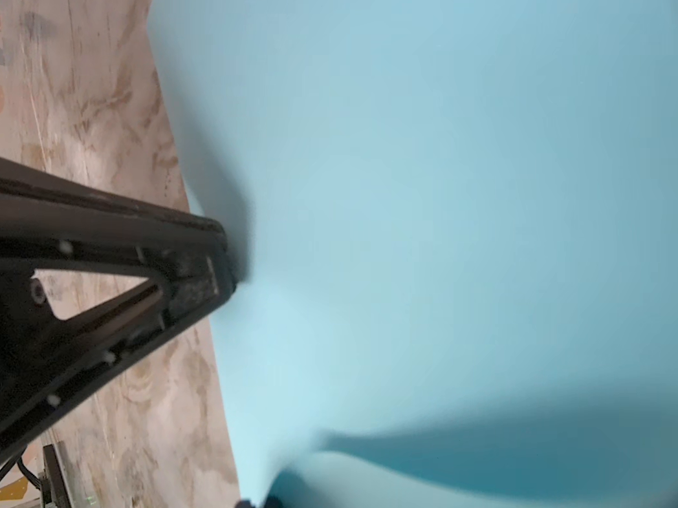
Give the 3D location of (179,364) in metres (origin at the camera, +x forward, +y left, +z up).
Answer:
(0.132, 0.051, -0.033)

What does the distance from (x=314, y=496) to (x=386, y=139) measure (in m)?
0.064

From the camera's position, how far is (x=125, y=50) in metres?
0.143

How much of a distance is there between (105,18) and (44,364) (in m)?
0.128

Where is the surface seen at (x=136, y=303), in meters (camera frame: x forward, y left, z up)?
(0.094, 0.047, -0.011)

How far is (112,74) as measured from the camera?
154mm

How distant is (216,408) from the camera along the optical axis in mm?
115

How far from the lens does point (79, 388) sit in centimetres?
8.8

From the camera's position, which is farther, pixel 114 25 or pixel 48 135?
pixel 48 135

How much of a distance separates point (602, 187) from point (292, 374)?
0.060m

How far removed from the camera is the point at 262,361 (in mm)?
96

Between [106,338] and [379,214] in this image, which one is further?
[106,338]

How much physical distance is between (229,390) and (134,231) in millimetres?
48

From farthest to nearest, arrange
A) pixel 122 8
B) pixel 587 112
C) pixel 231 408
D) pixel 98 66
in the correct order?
1. pixel 98 66
2. pixel 122 8
3. pixel 231 408
4. pixel 587 112

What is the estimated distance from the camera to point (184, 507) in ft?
0.462

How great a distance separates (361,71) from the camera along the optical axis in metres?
0.060

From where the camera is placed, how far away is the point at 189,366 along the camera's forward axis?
12.6 cm

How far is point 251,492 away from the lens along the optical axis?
10.4 cm

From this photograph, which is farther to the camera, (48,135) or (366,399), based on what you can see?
(48,135)

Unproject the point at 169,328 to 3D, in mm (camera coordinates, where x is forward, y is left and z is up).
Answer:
(92, 38, -16)

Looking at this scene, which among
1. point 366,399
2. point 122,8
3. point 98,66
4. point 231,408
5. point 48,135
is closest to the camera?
point 366,399

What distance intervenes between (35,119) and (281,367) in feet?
1.077

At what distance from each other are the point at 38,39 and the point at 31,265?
267 mm
